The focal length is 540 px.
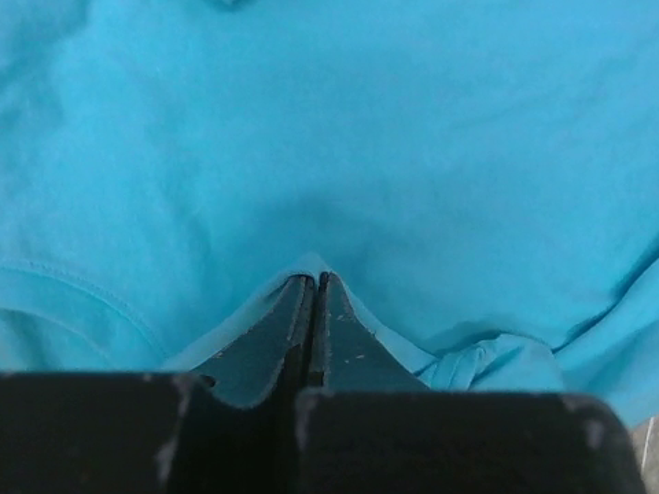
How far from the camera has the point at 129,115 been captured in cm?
22.5

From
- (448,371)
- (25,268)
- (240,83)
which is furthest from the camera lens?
(448,371)

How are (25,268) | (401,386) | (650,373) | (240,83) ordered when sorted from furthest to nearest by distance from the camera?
(650,373) → (240,83) → (25,268) → (401,386)

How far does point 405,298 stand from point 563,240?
0.10 meters

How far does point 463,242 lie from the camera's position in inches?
10.65

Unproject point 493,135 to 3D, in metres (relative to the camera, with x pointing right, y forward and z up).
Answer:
(0.084, 0.271, 0.057)

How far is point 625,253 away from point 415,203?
0.13 metres

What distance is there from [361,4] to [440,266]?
13.2cm

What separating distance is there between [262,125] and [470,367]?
6.06 inches

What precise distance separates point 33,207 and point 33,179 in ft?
0.04

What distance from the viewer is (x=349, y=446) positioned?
32 mm

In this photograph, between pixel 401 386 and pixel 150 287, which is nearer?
pixel 401 386

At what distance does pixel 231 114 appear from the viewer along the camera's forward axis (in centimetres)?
23.7

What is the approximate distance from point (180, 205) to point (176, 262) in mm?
25

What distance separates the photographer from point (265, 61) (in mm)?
238

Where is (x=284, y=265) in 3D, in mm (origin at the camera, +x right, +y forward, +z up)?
(-20, 247, -8)

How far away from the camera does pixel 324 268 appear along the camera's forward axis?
24.8cm

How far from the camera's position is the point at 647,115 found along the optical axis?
0.30 metres

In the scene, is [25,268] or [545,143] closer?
[25,268]

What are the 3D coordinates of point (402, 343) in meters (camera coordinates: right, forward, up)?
(0.035, 0.260, -0.046)

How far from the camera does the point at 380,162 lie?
256 millimetres

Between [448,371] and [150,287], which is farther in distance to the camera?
[448,371]

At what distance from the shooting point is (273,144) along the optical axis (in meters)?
0.24
